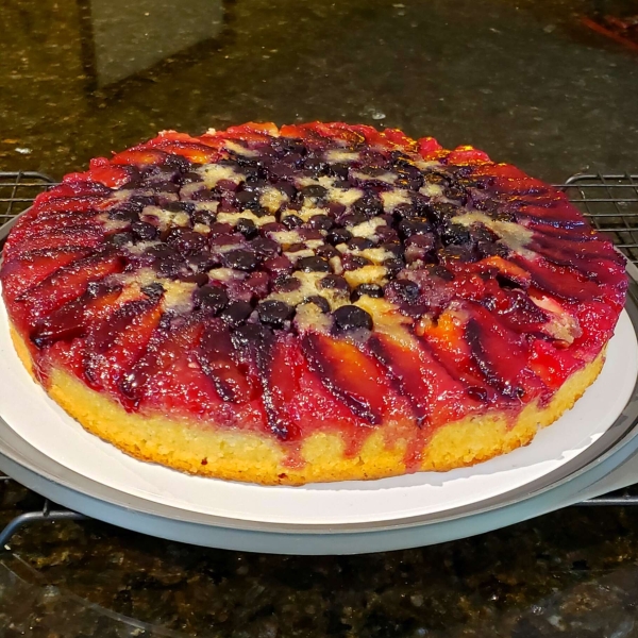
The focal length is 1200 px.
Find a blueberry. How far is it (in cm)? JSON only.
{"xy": [352, 318], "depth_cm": 44.4}
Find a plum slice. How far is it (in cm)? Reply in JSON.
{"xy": [67, 284], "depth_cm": 46.2}
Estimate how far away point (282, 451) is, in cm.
42.4
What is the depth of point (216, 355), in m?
0.43
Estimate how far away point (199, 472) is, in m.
0.43
